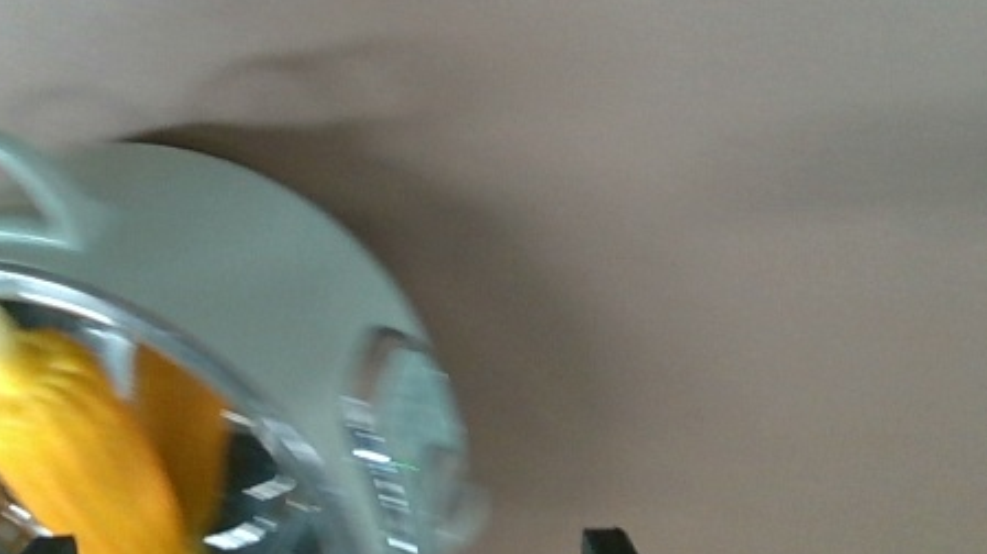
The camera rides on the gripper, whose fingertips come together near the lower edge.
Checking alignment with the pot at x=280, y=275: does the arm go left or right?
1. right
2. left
2.
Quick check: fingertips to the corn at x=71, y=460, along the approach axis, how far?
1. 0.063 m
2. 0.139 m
2.
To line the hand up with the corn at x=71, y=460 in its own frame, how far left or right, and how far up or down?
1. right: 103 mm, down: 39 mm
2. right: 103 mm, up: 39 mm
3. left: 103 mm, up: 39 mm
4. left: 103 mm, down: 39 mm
4.
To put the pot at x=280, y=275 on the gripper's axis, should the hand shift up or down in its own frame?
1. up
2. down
1.
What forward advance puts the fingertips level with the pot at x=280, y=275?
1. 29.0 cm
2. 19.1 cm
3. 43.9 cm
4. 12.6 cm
4.
